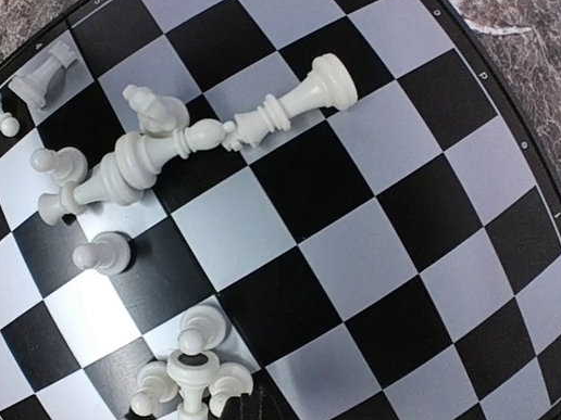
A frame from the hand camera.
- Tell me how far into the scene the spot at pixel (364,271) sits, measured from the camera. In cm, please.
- 12.4 cm
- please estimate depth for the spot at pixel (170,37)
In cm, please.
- 12.8 cm
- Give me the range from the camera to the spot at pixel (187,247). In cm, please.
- 12.4 cm
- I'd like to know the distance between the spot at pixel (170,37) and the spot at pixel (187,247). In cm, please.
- 8.1 cm
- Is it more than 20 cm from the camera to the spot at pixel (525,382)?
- nope
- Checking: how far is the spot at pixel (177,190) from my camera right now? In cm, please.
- 12.5 cm
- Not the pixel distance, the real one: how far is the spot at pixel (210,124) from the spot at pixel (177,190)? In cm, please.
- 2.7 cm
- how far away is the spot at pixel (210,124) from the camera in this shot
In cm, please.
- 11.2 cm
